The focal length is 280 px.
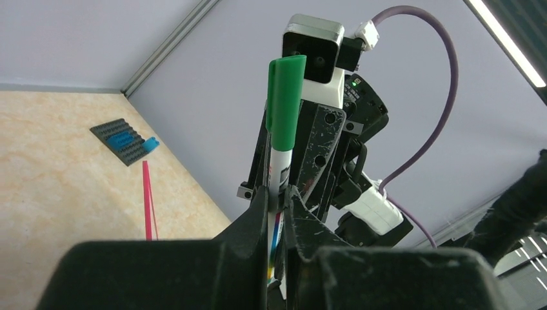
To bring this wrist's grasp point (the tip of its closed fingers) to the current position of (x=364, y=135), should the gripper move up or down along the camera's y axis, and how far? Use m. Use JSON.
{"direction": "up", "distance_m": 0.041}

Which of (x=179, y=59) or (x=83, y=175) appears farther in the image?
(x=179, y=59)

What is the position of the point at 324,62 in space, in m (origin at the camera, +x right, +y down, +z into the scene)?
(0.035, -0.069, 0.211)

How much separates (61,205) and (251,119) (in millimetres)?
561

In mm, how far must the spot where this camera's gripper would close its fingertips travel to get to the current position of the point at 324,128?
75

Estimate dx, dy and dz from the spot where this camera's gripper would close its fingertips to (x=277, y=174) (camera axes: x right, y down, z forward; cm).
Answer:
(0.0, -1.0, -1.7)

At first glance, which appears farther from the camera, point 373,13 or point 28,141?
point 373,13

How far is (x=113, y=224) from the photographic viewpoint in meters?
0.57

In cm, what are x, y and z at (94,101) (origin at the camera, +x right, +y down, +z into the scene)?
(-51.4, -14.9, 77.4)

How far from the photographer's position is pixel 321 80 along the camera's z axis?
8.71 inches

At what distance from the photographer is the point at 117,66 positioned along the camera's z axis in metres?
0.83

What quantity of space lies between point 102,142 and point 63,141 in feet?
0.32

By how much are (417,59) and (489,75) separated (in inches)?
8.14

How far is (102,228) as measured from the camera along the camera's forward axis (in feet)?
1.79

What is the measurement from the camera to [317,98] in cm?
22.6

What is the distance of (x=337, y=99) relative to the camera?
0.22 meters

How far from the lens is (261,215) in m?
0.10

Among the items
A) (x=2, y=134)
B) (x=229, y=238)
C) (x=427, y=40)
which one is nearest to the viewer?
(x=229, y=238)

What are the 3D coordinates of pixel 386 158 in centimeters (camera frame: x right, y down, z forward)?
(34.0, 1.1, 87.5)

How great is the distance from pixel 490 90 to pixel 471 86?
55 mm

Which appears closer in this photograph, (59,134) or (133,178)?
(59,134)

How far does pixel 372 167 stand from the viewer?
887 mm

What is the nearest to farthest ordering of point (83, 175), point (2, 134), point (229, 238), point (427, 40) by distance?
1. point (229, 238)
2. point (2, 134)
3. point (83, 175)
4. point (427, 40)

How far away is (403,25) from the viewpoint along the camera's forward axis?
0.80 meters

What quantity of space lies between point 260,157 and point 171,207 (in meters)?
0.60

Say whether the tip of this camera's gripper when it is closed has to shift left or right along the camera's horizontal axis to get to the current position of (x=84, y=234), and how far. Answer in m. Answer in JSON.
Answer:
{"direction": "left", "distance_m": 0.358}

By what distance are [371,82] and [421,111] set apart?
17.2 cm
